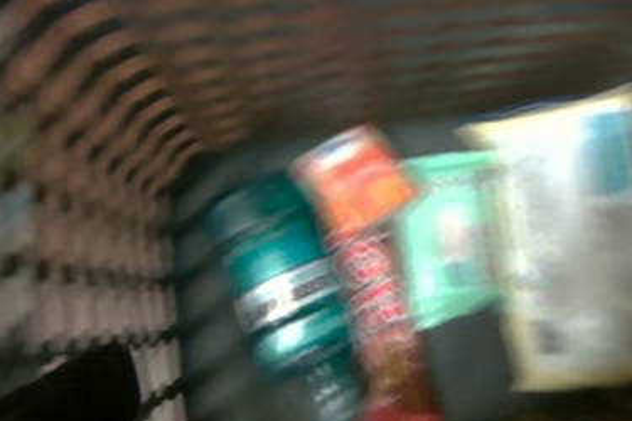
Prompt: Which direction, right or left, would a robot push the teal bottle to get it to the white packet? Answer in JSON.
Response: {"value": "right"}

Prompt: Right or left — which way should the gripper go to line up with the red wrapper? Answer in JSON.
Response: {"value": "left"}

